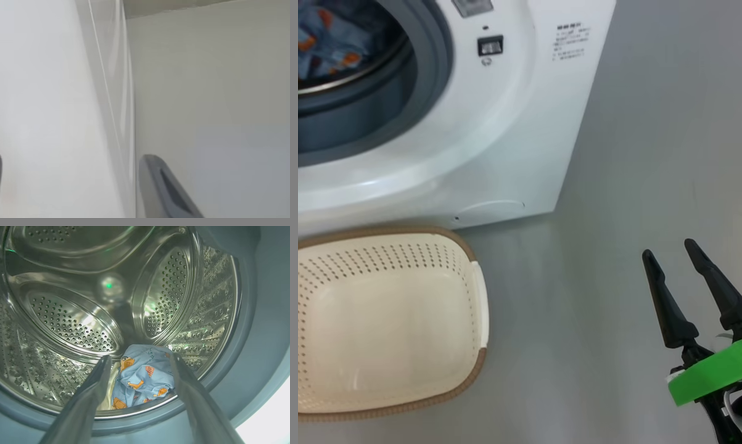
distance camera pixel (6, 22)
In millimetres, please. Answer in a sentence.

Pixel (6, 22) has a depth from the camera of 233 mm.

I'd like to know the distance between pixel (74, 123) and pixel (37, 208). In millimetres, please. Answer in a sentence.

Going straight from pixel (74, 123) to pixel (37, 208) covers 147 mm.

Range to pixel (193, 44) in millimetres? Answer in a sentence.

Along the camera's viewing axis, pixel (193, 44) is 913 mm out.

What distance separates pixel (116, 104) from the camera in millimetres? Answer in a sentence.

The distance between the lens and pixel (116, 104) is 368 mm.

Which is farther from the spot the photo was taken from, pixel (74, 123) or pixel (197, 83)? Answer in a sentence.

Between pixel (74, 123) and pixel (197, 83), the one lying at greater depth is pixel (197, 83).

